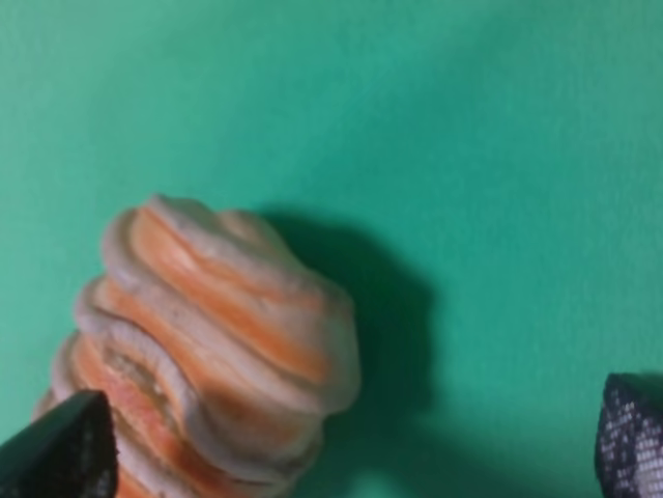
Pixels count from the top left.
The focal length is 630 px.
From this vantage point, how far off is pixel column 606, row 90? Somewhere near 129 millimeters.
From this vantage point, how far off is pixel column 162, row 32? Somewhere near 175 millimeters.
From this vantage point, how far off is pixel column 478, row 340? Somewhere near 147 millimeters.
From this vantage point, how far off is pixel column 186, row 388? Somewhere near 133 millimeters.
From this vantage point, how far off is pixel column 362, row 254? Somewhere near 158 millimeters.
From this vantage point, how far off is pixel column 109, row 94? Somewhere near 186 millimeters.
